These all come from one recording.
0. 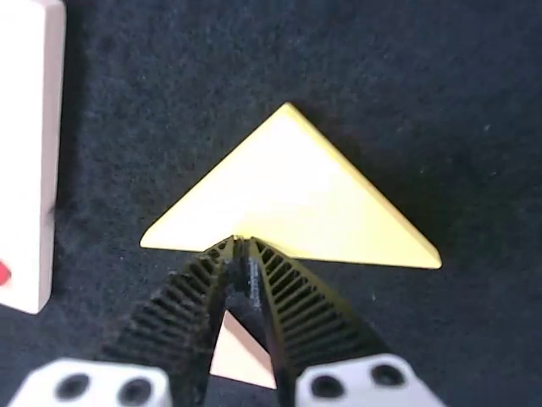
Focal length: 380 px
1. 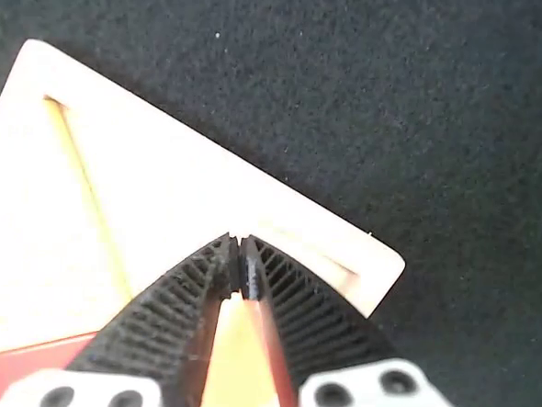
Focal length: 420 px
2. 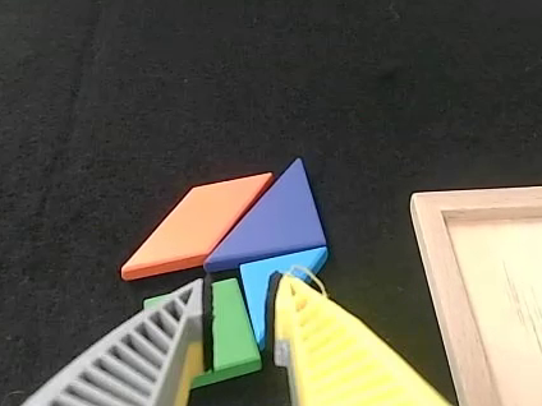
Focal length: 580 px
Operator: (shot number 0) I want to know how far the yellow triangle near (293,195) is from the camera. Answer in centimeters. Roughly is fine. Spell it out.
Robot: eleven centimetres
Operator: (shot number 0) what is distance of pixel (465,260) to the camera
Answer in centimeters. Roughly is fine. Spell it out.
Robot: twelve centimetres
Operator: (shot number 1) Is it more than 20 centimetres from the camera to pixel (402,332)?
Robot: nope
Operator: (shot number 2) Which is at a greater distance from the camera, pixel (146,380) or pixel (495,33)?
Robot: pixel (495,33)
